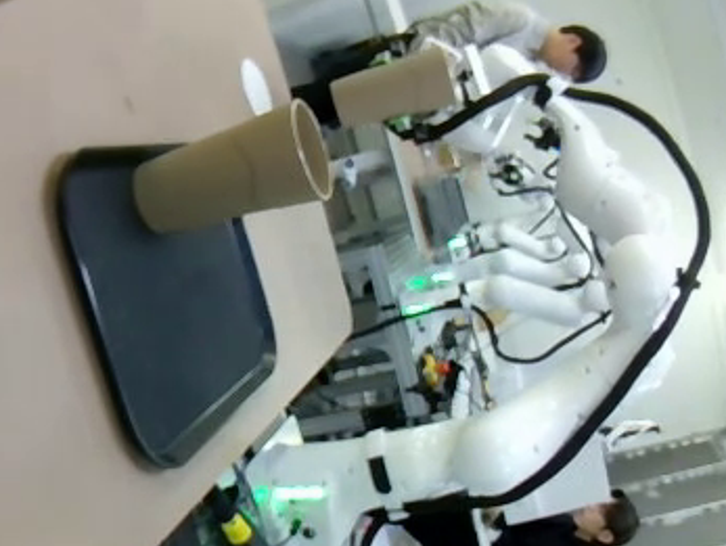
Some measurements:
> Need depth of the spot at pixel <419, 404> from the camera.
The spot at pixel <419, 404> lies at roughly 8.5 ft from the camera.
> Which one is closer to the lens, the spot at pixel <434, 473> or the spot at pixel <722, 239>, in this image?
Between the spot at pixel <434, 473> and the spot at pixel <722, 239>, the one that comes first in depth is the spot at pixel <434, 473>.
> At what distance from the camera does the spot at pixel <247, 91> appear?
The range from the camera to the spot at pixel <247, 91> is 3.3 ft.
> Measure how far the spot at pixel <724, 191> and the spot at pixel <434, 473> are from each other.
Measured in 3D, the distance from the spot at pixel <724, 191> to the spot at pixel <434, 473> is 13.4 ft.
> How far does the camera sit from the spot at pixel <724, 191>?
The camera's distance to the spot at pixel <724, 191> comes out to 14.5 ft.
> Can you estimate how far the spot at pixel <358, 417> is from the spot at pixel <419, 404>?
Measured point to point, the spot at pixel <419, 404> and the spot at pixel <358, 417> are 0.7 ft apart.
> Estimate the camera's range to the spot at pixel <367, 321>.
Measured from the camera, the spot at pixel <367, 321> is 9.2 ft away.
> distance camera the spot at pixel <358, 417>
The depth of the spot at pixel <358, 417> is 8.4 ft.
